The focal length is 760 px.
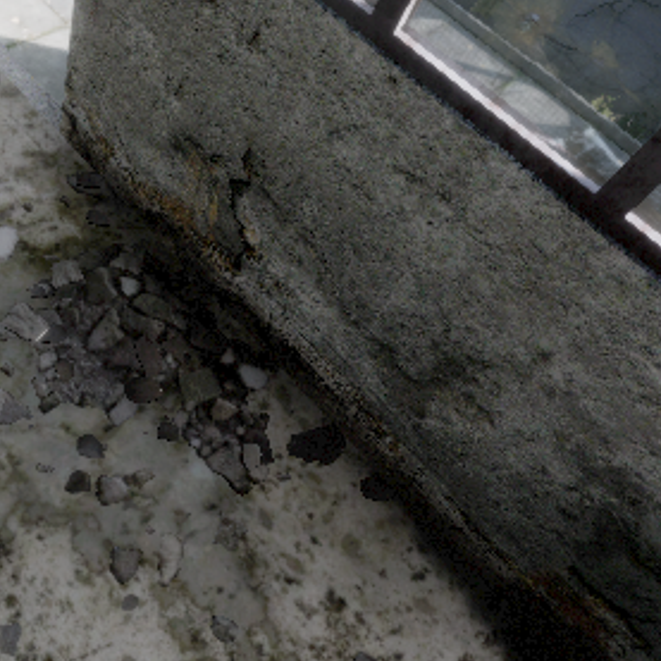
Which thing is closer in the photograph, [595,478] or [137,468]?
[595,478]

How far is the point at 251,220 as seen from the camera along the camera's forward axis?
4.97 meters

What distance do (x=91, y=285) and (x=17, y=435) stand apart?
1.18 metres

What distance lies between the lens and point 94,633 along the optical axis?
4363 mm

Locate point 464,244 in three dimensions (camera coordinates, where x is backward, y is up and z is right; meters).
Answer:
(-4.00, 0.45, 0.63)

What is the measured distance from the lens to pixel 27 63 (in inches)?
252

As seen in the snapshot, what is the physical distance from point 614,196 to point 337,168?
1.42 metres

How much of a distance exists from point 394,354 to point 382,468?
1.08 m

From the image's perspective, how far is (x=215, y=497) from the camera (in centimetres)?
503

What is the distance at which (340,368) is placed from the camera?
206 inches

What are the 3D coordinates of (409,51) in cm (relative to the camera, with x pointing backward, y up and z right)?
(-361, 132, 35)

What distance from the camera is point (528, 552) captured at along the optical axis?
196 inches

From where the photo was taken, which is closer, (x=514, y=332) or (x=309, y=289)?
(x=514, y=332)

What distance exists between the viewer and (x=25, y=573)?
435 centimetres

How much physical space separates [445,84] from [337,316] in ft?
5.79

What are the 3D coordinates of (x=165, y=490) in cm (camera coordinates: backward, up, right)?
(-492, -101, -109)

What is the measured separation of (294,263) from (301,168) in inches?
28.7

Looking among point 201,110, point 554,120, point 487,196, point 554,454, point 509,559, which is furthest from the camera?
point 554,120

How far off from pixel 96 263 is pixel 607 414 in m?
3.41

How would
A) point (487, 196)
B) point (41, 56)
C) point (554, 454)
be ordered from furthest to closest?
point (41, 56), point (554, 454), point (487, 196)

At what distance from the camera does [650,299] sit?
3552 mm

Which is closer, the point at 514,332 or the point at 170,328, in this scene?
the point at 514,332

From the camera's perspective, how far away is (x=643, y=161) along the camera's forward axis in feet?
10.7
